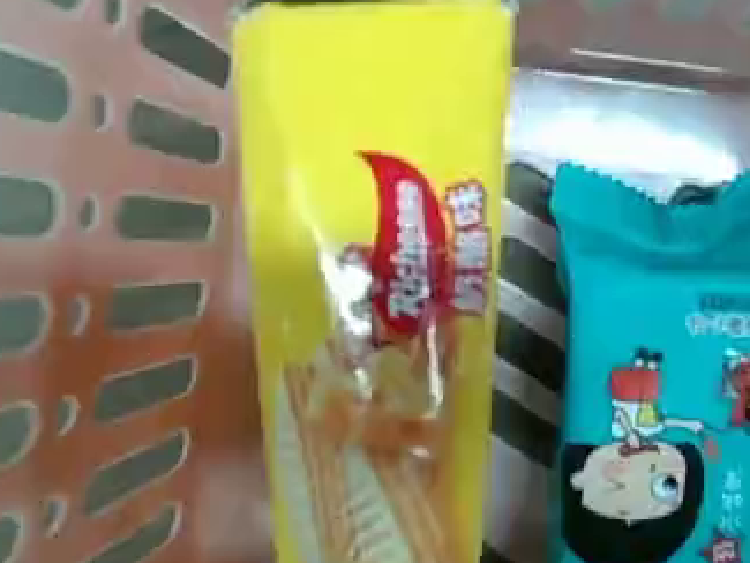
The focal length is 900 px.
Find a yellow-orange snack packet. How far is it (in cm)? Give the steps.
Position in the image: (370, 58)
Edge pixels: (261, 384), (487, 398)
Apparent size = √((487 − 261)² + (398 − 384)²) = 226 px
Actual size ≈ 2.5 cm
Distance = focal length × actual size ÷ apparent size = 900 × 2.5 ÷ 226 = 10.0 cm
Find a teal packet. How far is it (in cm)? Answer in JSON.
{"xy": [684, 289], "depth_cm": 17.9}
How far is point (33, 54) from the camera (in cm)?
12.2
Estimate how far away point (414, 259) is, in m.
0.10
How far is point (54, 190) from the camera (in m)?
0.13
